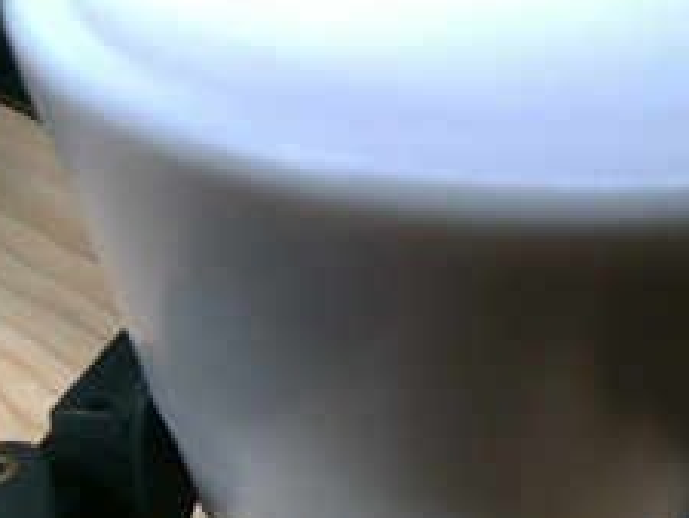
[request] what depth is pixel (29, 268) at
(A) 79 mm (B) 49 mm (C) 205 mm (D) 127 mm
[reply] C
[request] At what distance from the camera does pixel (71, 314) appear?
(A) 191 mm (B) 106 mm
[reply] A
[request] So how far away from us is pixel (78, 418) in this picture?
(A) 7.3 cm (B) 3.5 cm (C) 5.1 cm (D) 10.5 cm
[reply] A
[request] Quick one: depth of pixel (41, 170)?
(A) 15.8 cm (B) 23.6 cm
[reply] B
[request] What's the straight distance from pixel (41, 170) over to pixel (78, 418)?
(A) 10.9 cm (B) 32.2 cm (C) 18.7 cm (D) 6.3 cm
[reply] C
